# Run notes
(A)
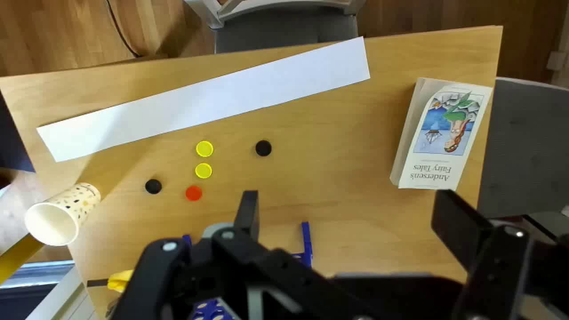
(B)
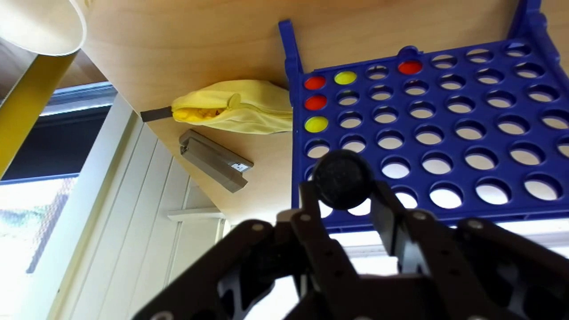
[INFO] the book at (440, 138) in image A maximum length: 7.7 inches.
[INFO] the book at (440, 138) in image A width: 5.0 inches.
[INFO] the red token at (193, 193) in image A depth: 26.8 inches.
